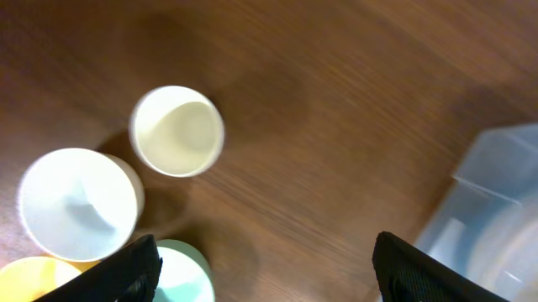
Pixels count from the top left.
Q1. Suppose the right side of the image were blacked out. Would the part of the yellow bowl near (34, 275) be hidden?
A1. no

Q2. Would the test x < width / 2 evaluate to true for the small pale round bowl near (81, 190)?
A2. yes

